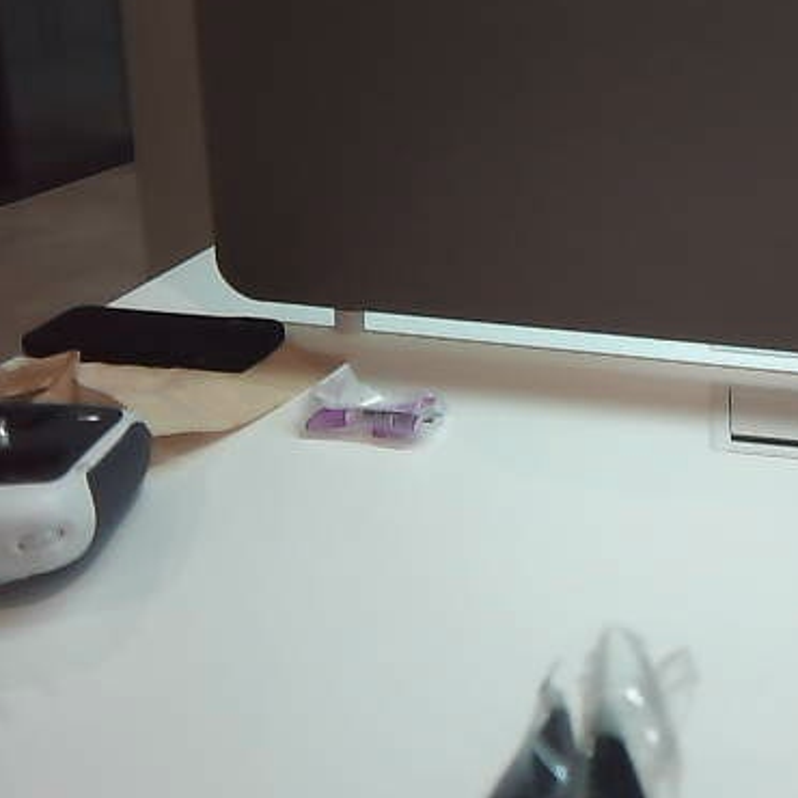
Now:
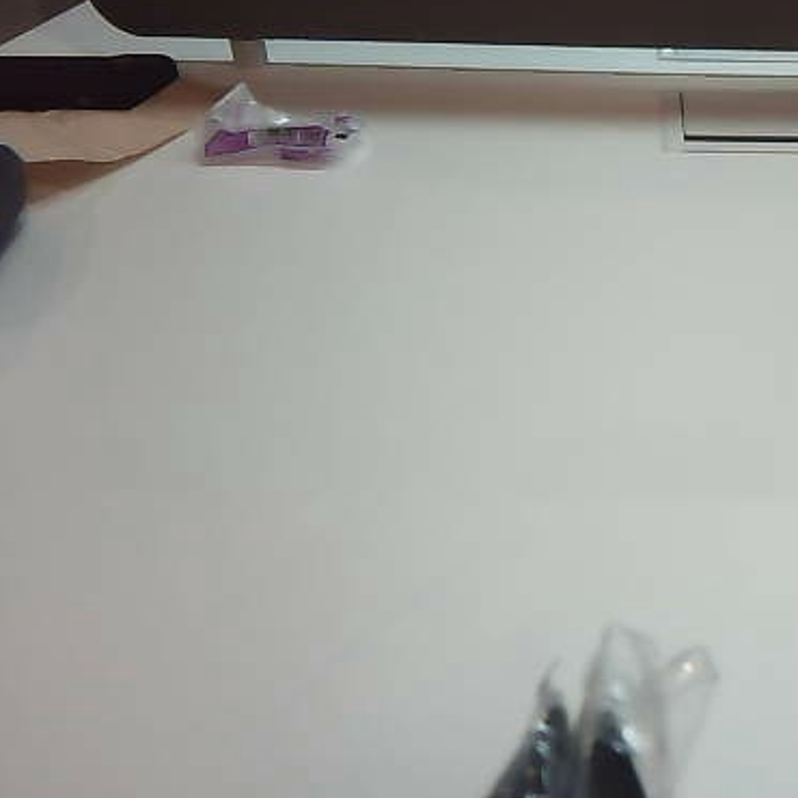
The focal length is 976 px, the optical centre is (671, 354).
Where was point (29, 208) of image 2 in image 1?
[150, 472]
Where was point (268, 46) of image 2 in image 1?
[367, 317]
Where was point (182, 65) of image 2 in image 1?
[288, 329]
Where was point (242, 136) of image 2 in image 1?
[341, 415]
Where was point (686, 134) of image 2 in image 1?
[733, 433]
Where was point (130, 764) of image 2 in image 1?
out of view
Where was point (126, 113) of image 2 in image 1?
[236, 377]
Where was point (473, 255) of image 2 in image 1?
[537, 552]
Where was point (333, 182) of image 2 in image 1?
[415, 460]
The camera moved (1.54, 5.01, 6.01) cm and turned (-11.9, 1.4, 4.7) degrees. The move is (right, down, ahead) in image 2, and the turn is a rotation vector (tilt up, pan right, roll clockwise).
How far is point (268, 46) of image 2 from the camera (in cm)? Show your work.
Same point in image 1: (367, 317)
Lens distortion: small
Corrected for the turn = (367, 317) rotated by (11.9, -1.4, -4.7) degrees = (321, 136)
Disparity in y = 136 − 46 = 90 px
Pixels from centre = 136 − 354 = -218 px
Depth = (focal length × move down − pixels from centre × move ahead) / disparity = (976 × 5.01 − (-218) × 6.01) / 90 = (4889.76 − (-1310.18)) / 90 = 6199.94 / 90 = 68.9 cm
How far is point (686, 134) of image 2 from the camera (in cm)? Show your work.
Same point in image 1: (733, 433)
Lens distortion: small
Corrected for the turn = (733, 433) rotated by (11.9, -1.4, -4.7) degrees = (707, 225)
Disparity in y = 225 − 134 = 91 px
Pixels from centre = 225 − 354 = -129 px
Depth = (focal length × move down − pixels from centre × move ahead) / disparity = (976 × 5.01 − (-129) × 6.01) / 91 = (4889.76 − (-775.29)) / 91 = 5665.05 / 91 = 62.3 cm
